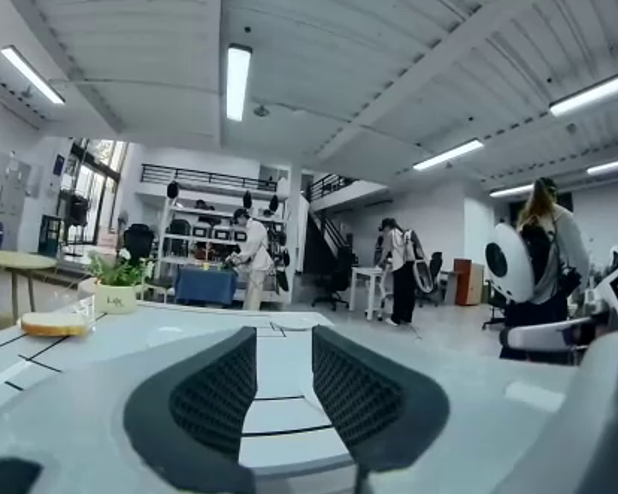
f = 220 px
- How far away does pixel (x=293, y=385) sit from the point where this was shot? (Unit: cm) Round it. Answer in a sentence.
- Pixel (x=293, y=385) appears at a camera distance of 37 centimeters.
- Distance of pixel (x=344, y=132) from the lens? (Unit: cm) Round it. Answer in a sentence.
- The distance between the lens and pixel (x=344, y=132) is 319 centimeters.
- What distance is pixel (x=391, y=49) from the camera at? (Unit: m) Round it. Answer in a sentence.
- The distance from the camera to pixel (x=391, y=49) is 1.59 meters.
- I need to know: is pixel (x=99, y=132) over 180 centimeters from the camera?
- yes
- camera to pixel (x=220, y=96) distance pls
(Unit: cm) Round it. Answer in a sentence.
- The camera sees pixel (x=220, y=96) at a depth of 215 centimeters.
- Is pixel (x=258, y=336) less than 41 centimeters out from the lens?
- no
